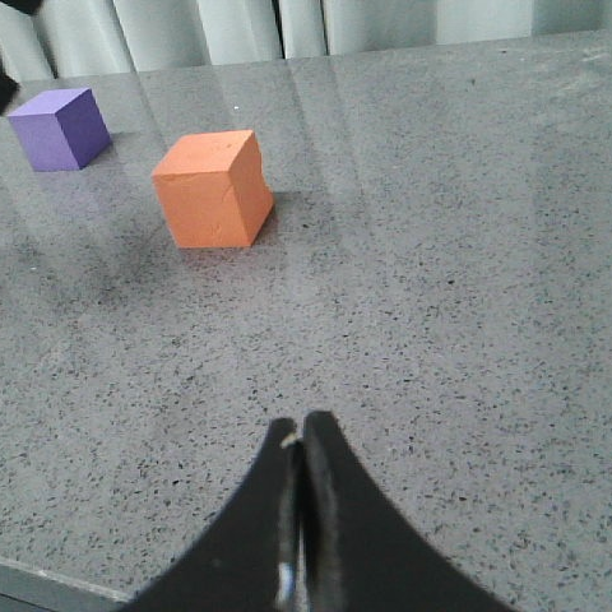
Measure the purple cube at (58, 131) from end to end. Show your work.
Physical size ≈ 8.3 cm
Edge pixels: (25, 148), (99, 111)
Size in pixels = √((99 − 25)² + (148 − 111)²) = 83 px
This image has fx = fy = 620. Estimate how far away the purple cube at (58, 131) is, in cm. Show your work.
Distance = focal length × physical size / size in pixels = 620 × 8.3 / 83 = 62.0 cm
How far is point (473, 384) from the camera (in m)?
0.297
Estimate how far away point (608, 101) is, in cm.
48.8
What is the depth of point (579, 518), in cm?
23.5
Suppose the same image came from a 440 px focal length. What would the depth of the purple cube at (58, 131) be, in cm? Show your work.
Distance = focal length × physical size / size in pixels = 440 × 8.3 / 83 = 44.0 cm
